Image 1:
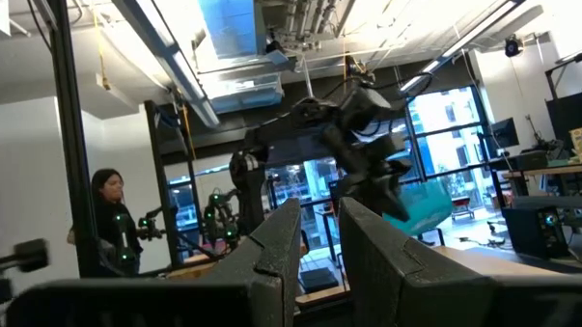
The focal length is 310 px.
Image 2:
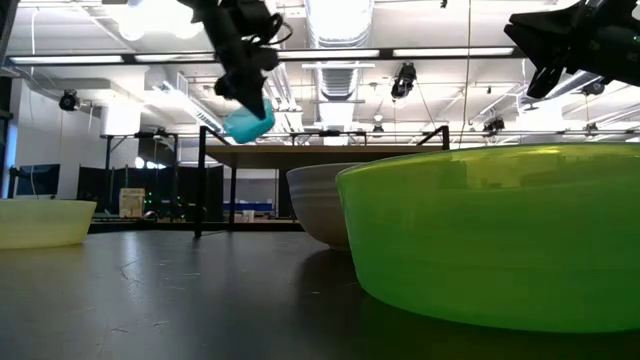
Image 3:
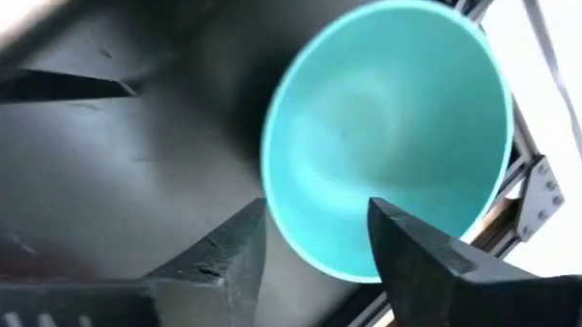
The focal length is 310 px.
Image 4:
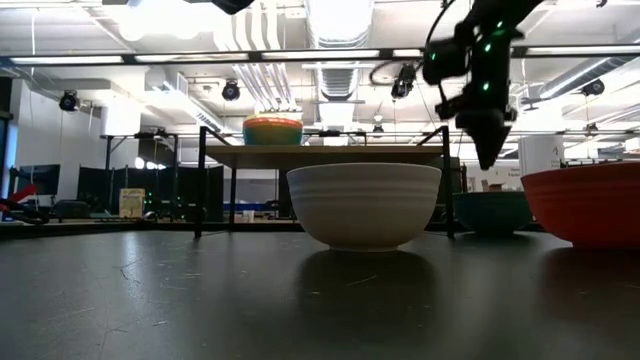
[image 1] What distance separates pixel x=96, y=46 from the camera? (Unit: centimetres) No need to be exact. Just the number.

280

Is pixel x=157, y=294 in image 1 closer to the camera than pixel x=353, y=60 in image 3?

yes

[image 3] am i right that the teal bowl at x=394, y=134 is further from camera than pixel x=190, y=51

yes

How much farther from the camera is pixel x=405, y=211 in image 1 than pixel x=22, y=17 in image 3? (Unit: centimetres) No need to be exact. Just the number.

32

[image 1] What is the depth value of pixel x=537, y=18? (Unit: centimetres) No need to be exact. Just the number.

381

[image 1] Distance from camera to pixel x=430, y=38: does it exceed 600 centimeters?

no

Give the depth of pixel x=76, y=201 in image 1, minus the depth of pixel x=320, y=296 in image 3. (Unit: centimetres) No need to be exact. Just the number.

49

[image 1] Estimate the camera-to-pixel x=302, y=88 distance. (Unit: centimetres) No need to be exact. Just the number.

453

